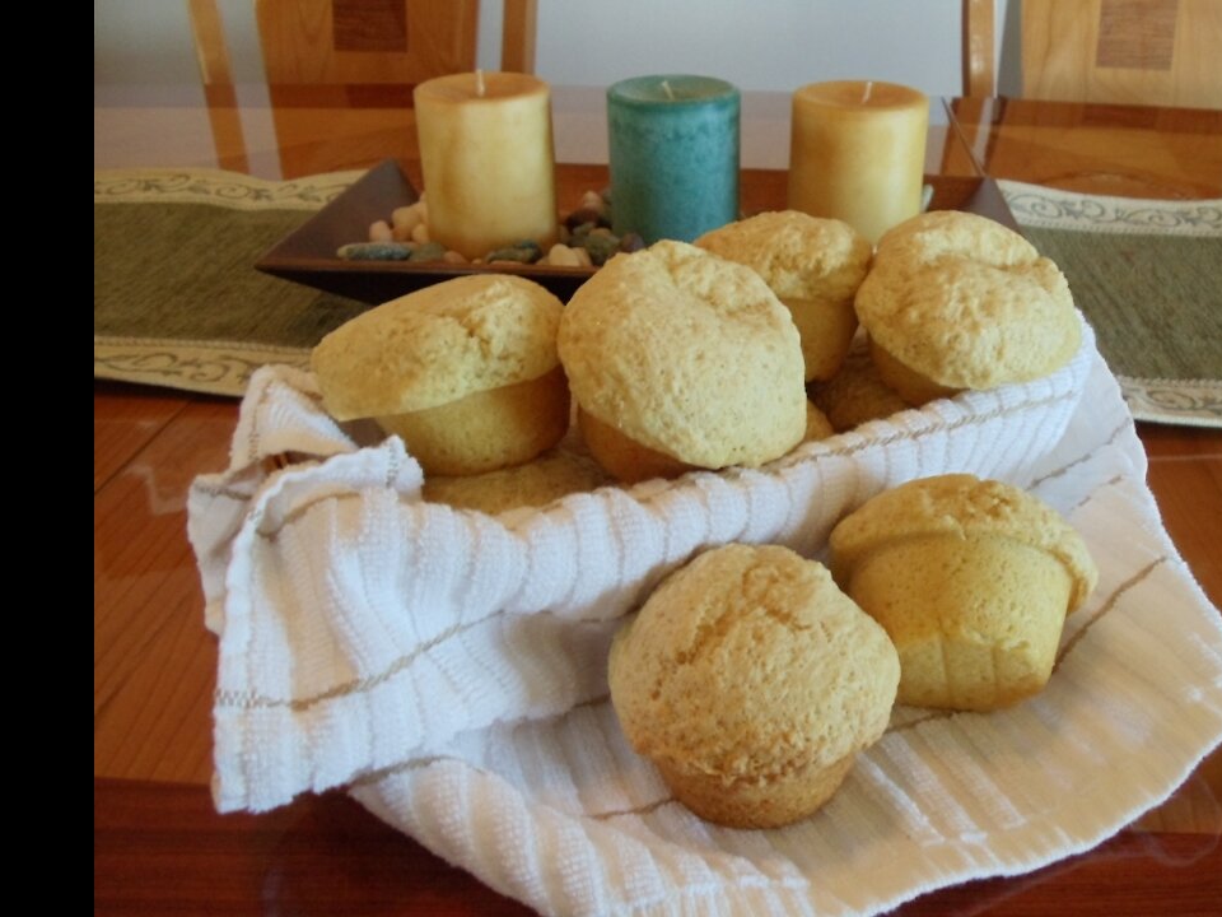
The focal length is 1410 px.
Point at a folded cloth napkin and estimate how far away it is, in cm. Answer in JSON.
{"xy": [549, 591], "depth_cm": 43.0}
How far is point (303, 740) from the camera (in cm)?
39.1
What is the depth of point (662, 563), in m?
0.441
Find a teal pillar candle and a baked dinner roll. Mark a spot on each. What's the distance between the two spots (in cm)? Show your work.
Teal pillar candle: at (674, 156), depth ~ 72.4 cm
Baked dinner roll: at (752, 685), depth ~ 39.9 cm
Gap across the image ~ 22.1 cm
Depth gap = 72.4 - 39.9 = 32.5 cm
Distance = sqrt(gap across the image**2 + depth gap**2) = sqrt(22.1**2 + 32.5**2) = 39.3 cm
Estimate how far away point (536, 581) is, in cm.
42.7
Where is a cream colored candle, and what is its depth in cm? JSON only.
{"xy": [488, 161], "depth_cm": 72.0}
